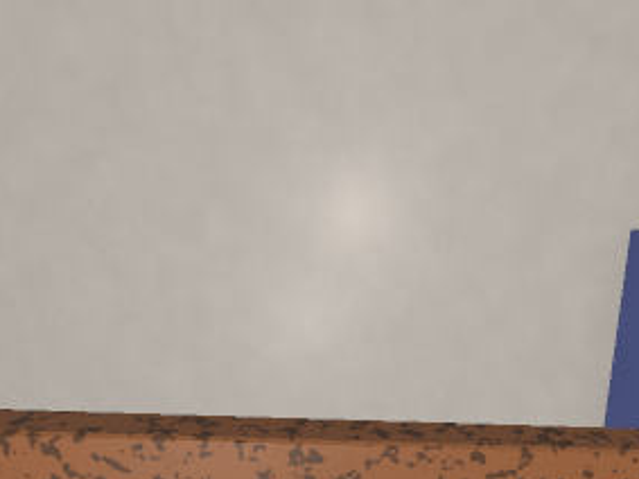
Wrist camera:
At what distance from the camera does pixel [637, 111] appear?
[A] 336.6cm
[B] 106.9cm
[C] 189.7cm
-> B
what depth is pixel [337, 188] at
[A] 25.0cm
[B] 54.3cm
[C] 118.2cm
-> C
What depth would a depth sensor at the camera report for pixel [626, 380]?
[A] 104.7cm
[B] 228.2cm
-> A
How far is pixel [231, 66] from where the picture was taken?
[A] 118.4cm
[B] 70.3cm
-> A
